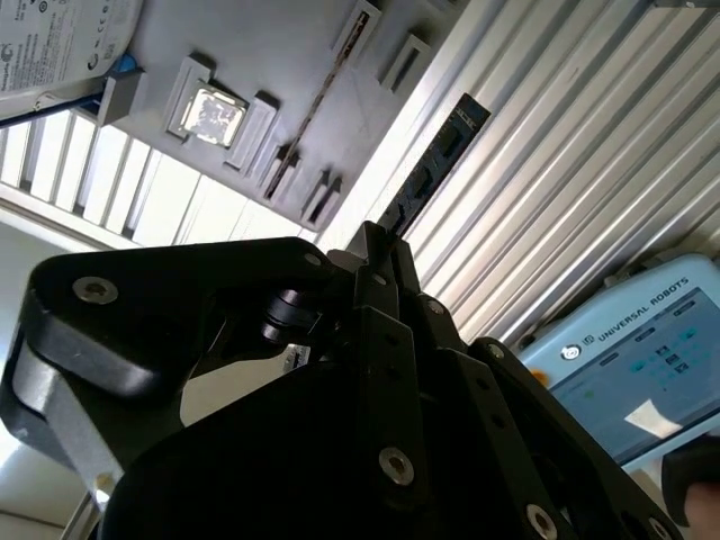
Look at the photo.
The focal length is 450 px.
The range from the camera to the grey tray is 29 cm.
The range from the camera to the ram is 14 cm.
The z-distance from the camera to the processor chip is 30 cm.
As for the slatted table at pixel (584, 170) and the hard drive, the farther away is the slatted table.
